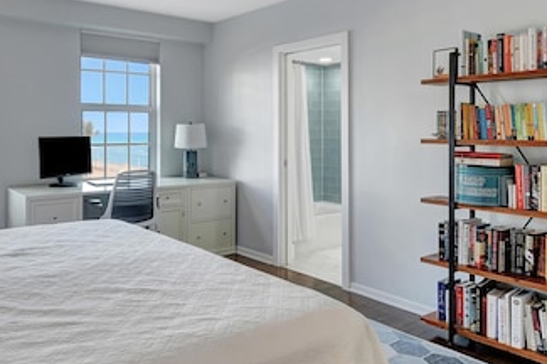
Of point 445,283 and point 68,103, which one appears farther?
point 68,103

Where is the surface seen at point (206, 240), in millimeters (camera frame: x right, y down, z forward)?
(-692, 562, 4935)

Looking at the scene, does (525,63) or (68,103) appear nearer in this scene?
(525,63)

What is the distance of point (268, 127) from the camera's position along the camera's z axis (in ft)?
15.5

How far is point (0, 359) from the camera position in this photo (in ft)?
4.10

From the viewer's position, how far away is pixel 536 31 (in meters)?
2.92

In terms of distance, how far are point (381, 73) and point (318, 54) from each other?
1837 millimetres

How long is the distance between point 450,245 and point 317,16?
2.10 meters

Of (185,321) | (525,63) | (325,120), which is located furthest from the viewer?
(325,120)

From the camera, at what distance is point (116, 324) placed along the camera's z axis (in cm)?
152

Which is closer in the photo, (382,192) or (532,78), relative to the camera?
(532,78)

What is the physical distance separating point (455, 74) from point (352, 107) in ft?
3.24

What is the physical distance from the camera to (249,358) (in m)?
1.50

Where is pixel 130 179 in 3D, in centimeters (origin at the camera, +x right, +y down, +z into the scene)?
(-116, -2, 384)

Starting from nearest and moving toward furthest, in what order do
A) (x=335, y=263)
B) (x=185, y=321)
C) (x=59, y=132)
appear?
(x=185, y=321) → (x=59, y=132) → (x=335, y=263)

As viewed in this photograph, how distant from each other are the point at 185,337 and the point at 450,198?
218 centimetres

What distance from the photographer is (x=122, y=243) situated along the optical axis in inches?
96.5

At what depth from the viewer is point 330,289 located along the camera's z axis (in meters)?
4.22

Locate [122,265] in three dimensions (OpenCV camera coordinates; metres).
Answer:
(-0.67, 0.36, 2.11)

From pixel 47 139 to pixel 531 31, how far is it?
141 inches

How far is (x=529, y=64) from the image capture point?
116 inches

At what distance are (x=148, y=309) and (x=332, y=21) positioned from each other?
10.2 ft

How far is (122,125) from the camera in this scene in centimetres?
484
